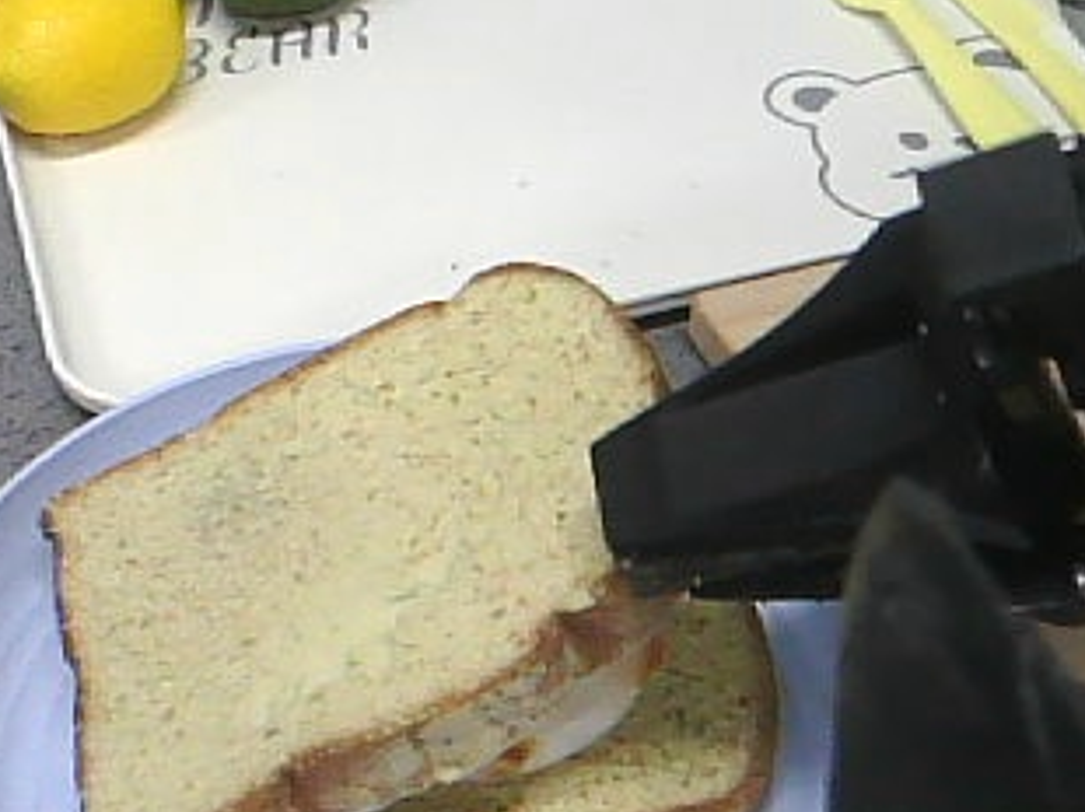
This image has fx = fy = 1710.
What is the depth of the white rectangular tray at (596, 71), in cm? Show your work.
Actual size ≈ 31.0 cm
Edge pixels: (16, 197), (891, 39)
Apparent size = √((891 − 16)² + (197 − 39)²) = 889 px
Depth = focal length × actual size / apparent size = 1710 × 31.0 / 889 = 59.6 cm
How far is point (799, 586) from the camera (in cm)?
30.9
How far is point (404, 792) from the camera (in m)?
0.33
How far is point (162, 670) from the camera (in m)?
0.34
